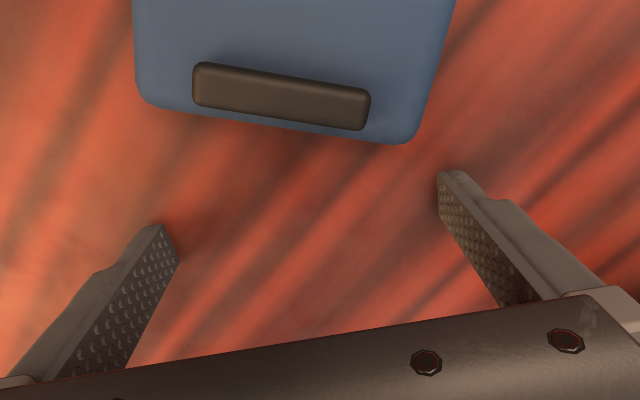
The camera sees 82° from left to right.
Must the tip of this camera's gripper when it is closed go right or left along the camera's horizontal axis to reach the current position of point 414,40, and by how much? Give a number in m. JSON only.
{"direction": "right", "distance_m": 0.034}

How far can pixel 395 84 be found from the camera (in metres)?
0.108

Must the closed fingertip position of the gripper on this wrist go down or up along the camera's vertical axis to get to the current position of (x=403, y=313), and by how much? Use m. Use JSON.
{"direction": "down", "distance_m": 0.046}

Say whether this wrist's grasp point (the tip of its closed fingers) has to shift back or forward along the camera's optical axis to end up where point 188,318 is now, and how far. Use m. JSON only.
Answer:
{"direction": "forward", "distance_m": 0.022}

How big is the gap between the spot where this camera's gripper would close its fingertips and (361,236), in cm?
2.6

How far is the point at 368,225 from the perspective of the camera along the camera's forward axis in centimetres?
15.5

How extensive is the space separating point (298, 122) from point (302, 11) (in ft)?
0.100

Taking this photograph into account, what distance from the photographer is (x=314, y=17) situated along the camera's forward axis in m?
0.100

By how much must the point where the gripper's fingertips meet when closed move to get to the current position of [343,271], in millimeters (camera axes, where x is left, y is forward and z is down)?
(-18, 12, 24)

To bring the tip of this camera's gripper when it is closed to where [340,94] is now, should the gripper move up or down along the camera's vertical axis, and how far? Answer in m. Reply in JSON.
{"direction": "up", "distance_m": 0.037}

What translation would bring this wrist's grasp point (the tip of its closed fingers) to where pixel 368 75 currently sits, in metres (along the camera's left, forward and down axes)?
(-0.021, -0.045, -0.044)

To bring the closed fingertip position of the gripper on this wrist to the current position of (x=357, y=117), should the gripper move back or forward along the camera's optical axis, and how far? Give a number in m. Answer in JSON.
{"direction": "back", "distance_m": 0.048}

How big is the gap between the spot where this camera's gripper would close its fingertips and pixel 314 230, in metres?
0.007

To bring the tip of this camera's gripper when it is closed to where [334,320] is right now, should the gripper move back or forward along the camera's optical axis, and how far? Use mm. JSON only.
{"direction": "forward", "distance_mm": 25}

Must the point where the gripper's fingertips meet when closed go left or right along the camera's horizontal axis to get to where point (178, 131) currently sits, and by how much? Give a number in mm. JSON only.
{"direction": "left", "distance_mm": 44}

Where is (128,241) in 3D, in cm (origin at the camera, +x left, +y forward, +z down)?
(8.0, 15.4, 1.7)

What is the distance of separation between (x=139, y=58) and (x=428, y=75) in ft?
0.272

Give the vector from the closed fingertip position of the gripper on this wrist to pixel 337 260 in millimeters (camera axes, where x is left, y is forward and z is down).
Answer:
(-15, 10, 19)

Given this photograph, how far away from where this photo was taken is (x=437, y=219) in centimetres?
15.4

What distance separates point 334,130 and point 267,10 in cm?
3.8
